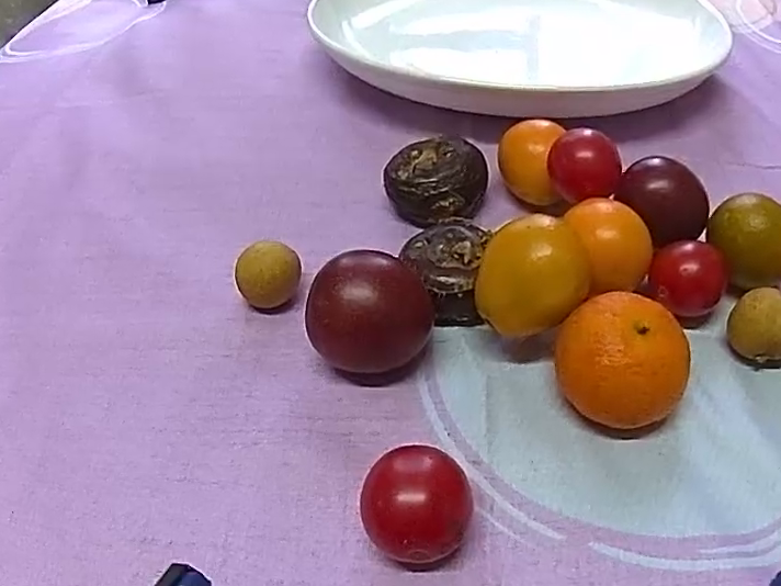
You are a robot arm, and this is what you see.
- Picture this frame reflected across its vertical center line. On which side of the small yellow fruit near (x=269, y=273), left or right, does the small round red tomato near (x=416, y=502) land?
- Left.
- Which side border of the image, left or right, has more space between it and the small yellow fruit near (x=269, y=273)?
- Right.
- If pixels are streamed from the bottom row upward, does the small round red tomato near (x=416, y=502) arrive after the orange near (x=622, y=358)?
- No.
